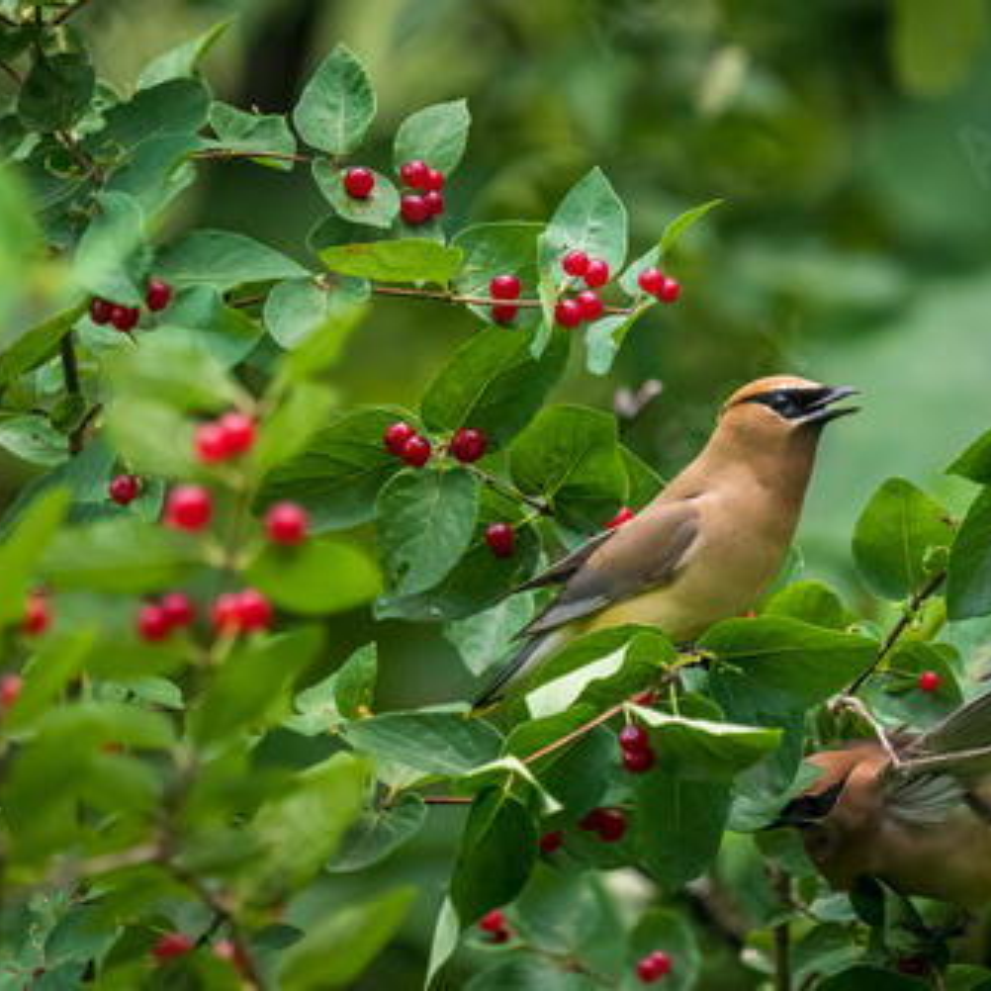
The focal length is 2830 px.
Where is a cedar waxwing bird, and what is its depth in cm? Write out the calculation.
Pixel: (689, 535)
Edge pixels: (467, 716), (853, 390)
Size in pixels = √((853 - 467)² + (716 - 390)²) = 505 px
True size ≈ 15.0 cm
Depth = focal length · true size / size in pixels = 2830 · 15.0 / 505 = 84.1 cm
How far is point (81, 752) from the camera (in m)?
0.594
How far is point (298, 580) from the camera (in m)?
0.596
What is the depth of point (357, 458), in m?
0.766
